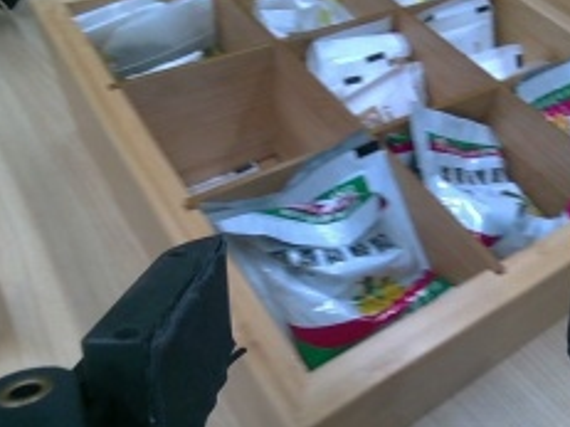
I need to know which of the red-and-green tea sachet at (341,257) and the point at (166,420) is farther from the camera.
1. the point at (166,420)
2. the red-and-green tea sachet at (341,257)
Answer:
2
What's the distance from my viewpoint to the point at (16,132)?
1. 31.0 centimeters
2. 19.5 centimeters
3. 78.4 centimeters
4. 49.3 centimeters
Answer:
1
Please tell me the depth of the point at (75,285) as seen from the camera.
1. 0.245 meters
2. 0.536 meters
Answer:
1
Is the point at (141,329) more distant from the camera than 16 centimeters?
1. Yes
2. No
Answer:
2
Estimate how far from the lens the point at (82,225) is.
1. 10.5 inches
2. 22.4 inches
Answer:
1
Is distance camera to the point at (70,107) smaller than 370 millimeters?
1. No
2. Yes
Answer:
2
